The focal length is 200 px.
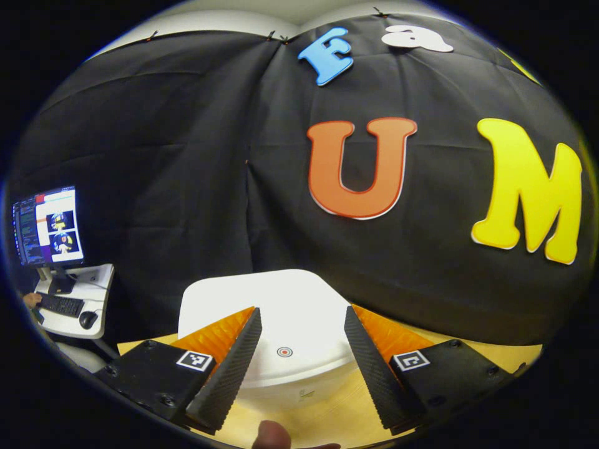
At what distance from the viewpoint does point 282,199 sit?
0.64 m

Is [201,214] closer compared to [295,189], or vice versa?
[295,189]

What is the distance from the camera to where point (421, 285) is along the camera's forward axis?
383 mm

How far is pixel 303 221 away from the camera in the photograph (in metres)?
0.60

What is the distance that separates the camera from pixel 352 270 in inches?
20.09

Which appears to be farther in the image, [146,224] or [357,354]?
[146,224]

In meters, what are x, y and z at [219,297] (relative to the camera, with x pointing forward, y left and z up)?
(0.227, 0.105, -0.106)

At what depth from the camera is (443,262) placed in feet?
1.12

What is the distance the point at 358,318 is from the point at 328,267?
45.2 centimetres

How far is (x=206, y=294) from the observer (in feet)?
0.76

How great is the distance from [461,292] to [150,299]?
1.18 metres

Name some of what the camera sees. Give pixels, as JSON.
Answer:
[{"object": "bin lid", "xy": [278, 305]}]

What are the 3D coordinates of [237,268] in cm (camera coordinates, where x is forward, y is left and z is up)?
(81.0, 26.8, -21.3)

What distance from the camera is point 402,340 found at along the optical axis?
0.09 metres

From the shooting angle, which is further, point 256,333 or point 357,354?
point 256,333

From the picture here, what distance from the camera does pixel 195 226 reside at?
709 millimetres

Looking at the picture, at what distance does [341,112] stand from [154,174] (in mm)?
695

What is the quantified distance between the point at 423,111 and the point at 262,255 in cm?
76.1
